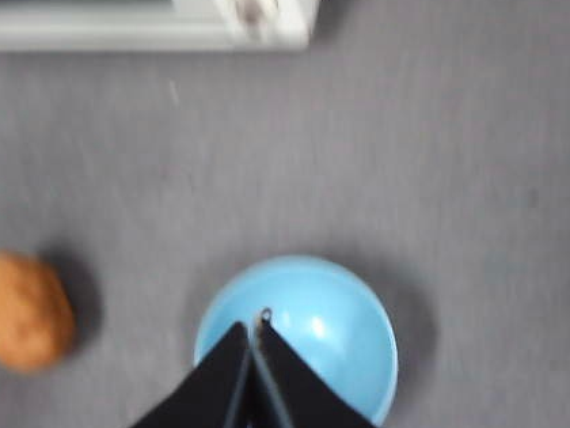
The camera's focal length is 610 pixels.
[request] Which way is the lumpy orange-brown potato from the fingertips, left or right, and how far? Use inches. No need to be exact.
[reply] 6 to the left
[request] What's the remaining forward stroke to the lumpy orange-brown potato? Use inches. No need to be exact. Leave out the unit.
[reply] 10
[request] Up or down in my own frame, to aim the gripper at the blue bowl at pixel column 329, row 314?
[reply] down
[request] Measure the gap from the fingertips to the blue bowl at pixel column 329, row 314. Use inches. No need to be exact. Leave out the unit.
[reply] 10
